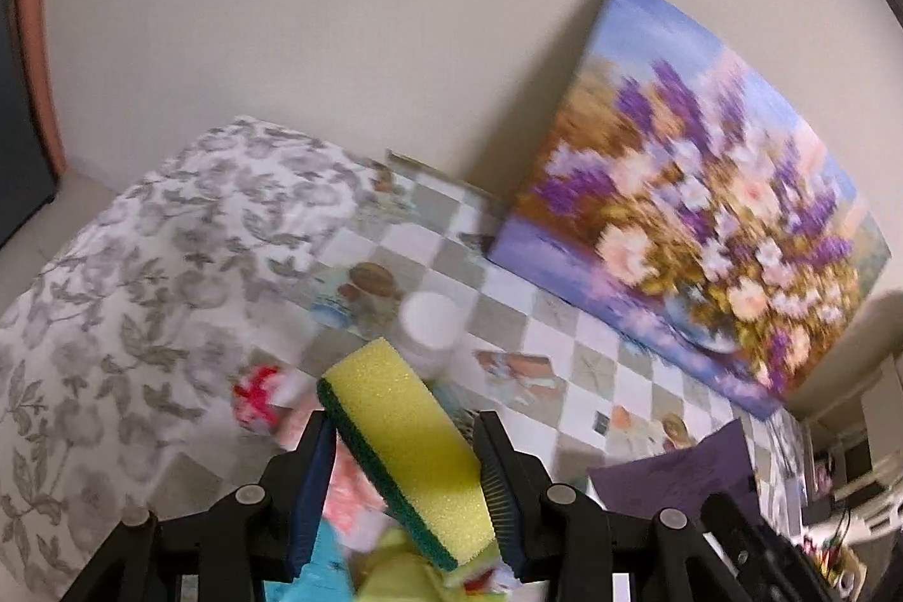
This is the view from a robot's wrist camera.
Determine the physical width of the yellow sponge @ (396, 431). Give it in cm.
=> 3 cm.
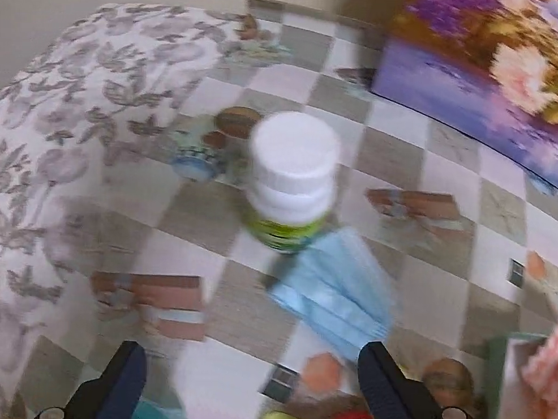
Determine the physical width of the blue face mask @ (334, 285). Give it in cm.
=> 9 cm.
